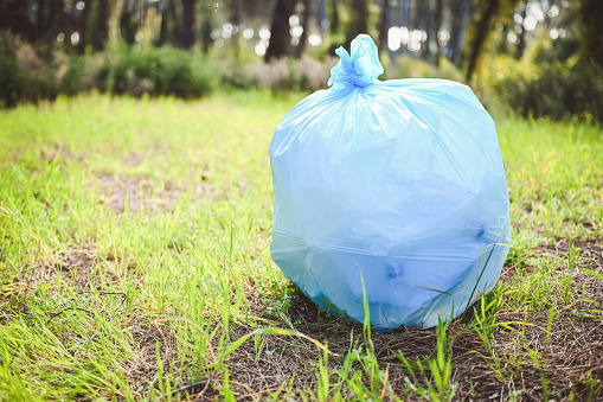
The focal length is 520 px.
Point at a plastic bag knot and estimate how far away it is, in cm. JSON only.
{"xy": [357, 64], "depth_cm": 108.2}
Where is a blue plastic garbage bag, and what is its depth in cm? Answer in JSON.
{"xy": [389, 196], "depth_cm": 92.9}
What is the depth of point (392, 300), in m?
0.969
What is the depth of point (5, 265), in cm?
125.2
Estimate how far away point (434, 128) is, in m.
0.974
